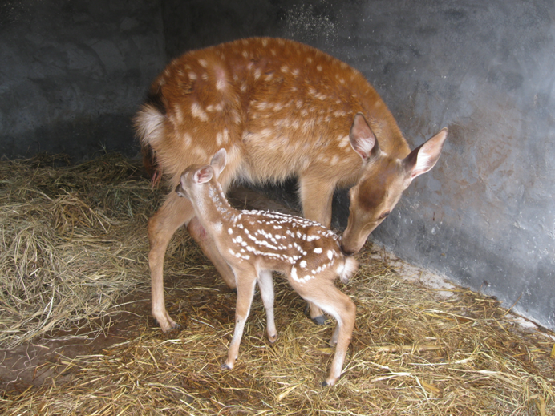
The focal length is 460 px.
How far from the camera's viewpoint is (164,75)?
3.47m

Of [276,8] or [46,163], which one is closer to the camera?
[276,8]

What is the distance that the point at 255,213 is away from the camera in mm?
2961

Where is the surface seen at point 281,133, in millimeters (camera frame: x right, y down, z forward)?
(34, -573, 3554)

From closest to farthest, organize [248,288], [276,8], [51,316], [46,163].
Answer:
[248,288] → [51,316] → [276,8] → [46,163]

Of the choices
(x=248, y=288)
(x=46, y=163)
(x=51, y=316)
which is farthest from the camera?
(x=46, y=163)

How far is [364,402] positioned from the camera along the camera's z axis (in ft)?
8.68

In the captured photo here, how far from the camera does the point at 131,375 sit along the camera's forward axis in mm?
2797

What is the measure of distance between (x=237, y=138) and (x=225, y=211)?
84cm

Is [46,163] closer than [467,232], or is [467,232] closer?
[467,232]

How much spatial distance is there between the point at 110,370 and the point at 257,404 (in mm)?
950

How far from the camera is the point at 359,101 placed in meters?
3.52

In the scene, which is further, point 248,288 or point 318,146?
point 318,146

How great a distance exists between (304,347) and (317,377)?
11.3 inches

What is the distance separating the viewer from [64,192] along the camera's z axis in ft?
15.6

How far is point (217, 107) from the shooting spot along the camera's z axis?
3348mm

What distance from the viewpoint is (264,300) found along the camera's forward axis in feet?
9.99

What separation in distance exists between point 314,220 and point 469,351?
1437mm

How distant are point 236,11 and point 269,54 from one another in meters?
1.93

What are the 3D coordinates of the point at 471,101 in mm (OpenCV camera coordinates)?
(1412, -778, 3370)

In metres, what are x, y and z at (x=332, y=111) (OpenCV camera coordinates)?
(0.42, -0.74, 3.52)

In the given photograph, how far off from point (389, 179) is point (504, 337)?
141 centimetres

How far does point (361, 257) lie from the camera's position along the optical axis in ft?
13.9
